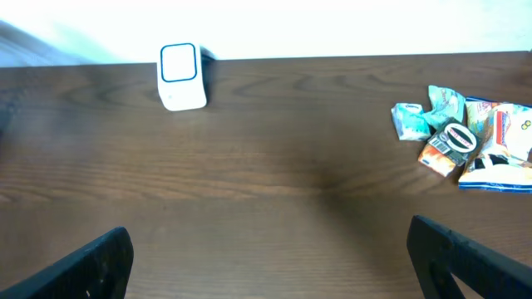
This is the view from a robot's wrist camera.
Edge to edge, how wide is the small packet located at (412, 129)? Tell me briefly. The small packet located at (412, 129): about 2.0 in.
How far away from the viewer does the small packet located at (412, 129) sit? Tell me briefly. Close to 19.7 in.
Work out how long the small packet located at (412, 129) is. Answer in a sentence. I'd say 3.0 in.
